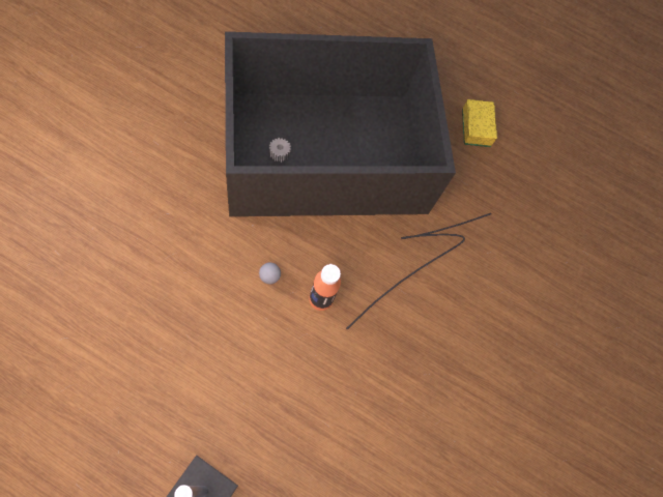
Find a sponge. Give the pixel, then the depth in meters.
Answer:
[479,123], 1.232 meters

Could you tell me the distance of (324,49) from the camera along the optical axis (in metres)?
1.115

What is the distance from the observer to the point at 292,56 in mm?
1127

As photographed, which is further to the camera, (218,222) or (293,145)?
(293,145)

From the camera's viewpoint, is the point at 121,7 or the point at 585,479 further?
the point at 121,7

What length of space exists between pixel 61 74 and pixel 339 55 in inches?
22.58

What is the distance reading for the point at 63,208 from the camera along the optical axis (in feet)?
3.540

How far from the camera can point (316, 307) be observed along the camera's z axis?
1.056 metres

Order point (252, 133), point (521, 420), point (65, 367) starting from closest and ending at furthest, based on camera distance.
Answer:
point (65, 367) < point (521, 420) < point (252, 133)

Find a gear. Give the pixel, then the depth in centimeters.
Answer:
[280, 149], 118.2 centimeters

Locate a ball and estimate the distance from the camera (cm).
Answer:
[269, 273], 104.3 cm

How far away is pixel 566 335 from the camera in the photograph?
1.114 m

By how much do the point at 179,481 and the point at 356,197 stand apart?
22.53 inches

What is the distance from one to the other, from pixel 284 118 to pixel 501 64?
0.540 metres

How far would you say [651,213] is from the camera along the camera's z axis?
4.091 ft

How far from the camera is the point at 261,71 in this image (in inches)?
45.78

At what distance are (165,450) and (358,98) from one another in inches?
31.52

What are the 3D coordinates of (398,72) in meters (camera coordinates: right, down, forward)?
(0.139, -0.364, 1.198)

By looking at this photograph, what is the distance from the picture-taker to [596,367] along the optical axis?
1098 millimetres

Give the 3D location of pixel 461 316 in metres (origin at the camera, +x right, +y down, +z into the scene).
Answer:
(0.248, 0.129, 1.101)
